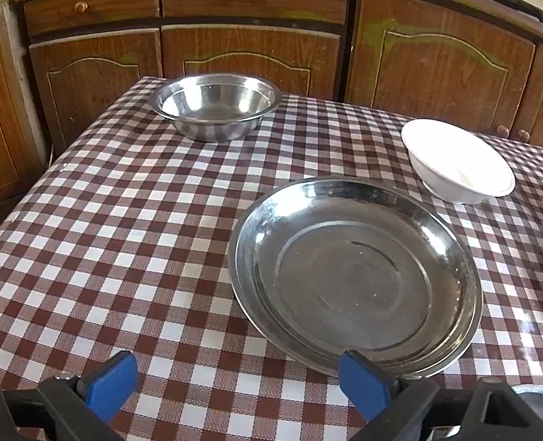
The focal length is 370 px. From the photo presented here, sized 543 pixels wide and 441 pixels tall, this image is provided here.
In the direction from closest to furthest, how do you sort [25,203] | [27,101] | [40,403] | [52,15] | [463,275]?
[40,403], [463,275], [25,203], [52,15], [27,101]

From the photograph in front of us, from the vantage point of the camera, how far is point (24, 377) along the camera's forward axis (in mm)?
205

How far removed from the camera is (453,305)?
0.278 meters

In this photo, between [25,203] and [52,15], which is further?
[52,15]

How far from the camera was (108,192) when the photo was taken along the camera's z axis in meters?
0.372

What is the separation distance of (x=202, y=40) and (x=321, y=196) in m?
0.533

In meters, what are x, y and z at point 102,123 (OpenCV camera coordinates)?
(-0.241, -0.148, 0.482)

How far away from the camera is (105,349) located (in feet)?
0.774

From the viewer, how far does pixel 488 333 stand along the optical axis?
272mm

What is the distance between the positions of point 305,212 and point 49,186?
0.289 metres

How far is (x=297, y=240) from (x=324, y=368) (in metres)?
0.143

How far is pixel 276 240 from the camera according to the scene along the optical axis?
326mm

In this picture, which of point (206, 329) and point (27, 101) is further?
point (27, 101)

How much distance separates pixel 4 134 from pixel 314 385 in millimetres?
1019

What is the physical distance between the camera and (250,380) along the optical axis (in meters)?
0.234

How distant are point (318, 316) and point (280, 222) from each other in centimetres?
9.8

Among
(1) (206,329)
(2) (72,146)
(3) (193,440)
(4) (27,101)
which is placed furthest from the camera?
(4) (27,101)

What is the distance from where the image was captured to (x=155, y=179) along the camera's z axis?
0.394 metres

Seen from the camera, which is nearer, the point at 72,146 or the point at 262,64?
the point at 72,146

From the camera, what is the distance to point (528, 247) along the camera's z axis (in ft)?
1.210

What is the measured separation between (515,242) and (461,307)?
178 millimetres

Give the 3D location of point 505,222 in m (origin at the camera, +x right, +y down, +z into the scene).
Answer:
(0.300, -0.008, 0.400)

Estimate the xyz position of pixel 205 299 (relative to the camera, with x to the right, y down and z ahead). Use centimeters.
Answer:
(-5.2, 6.2, 28.2)
